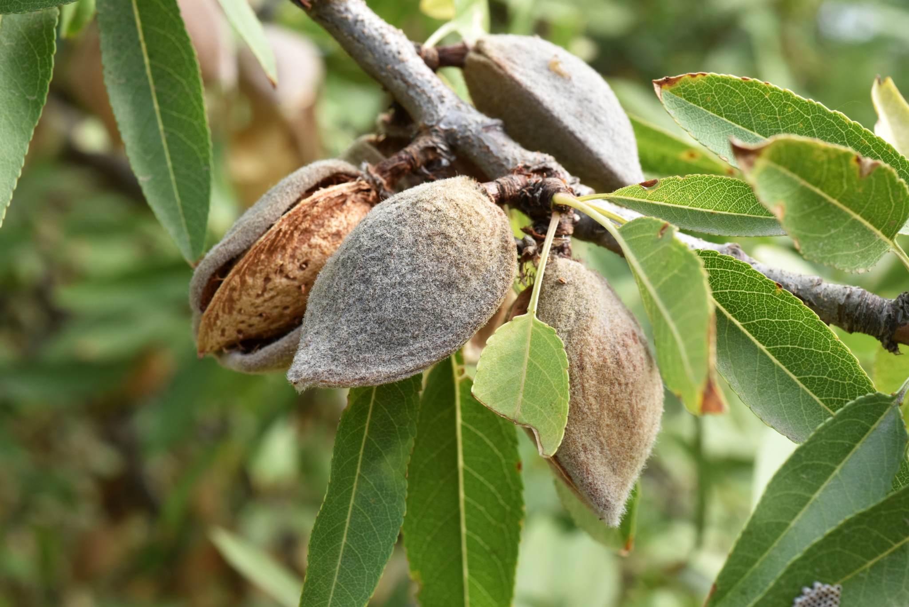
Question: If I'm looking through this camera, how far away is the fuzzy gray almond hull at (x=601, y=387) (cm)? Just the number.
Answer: 17.1

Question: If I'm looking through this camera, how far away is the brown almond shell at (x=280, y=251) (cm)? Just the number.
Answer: 18.5

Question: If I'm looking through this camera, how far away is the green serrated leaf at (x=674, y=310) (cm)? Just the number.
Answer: 14.8

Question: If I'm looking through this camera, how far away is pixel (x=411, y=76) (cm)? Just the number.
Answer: 20.4

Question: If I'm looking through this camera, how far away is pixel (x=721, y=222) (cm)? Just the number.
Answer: 17.6

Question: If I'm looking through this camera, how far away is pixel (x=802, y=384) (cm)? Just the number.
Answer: 17.3

